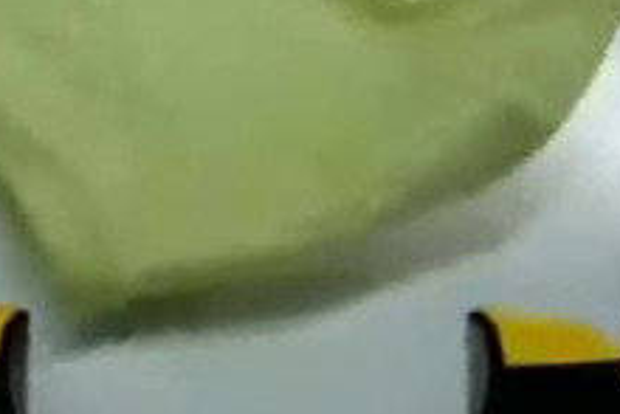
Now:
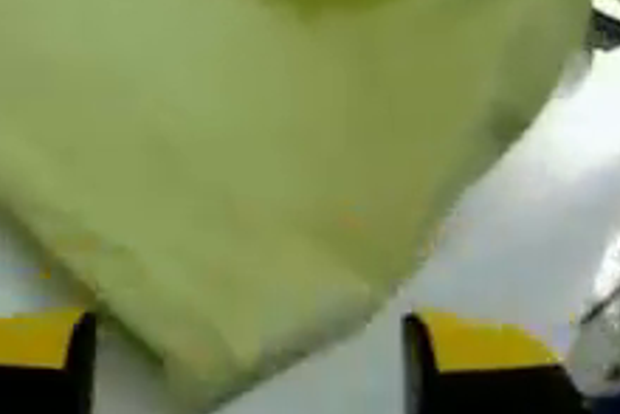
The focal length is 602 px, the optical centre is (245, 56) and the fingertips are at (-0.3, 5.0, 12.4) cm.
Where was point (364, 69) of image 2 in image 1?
[406, 70]
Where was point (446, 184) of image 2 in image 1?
[477, 180]
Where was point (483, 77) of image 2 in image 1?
[516, 87]
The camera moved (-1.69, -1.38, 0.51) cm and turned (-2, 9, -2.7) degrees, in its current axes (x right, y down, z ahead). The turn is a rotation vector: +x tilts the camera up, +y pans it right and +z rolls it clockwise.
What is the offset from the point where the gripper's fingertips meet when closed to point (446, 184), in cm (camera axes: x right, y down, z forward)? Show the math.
Same point in image 1: (477, 180)
Lens distortion: too large to triangulate
Estimated depth ~ 21.2 cm
Right of the camera ~ 7.5 cm
Down from the camera ~ 4.8 cm
Offset = (right, down, depth) - fingertips = (7.5, 4.8, 21.2) - (-0.3, 5.0, 12.4) = (7.8, -0.2, 8.8) cm
Between the fingers? no
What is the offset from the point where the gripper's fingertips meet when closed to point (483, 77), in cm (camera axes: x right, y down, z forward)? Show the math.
Same point in image 1: (516, 87)
Lens distortion: too large to triangulate
Estimated depth ~ 22.5 cm
Right of the camera ~ 9.4 cm
Down from the camera ~ 0.8 cm
Offset = (right, down, depth) - fingertips = (9.4, 0.8, 22.5) - (-0.3, 5.0, 12.4) = (9.7, -4.2, 10.1) cm
Between the fingers? no
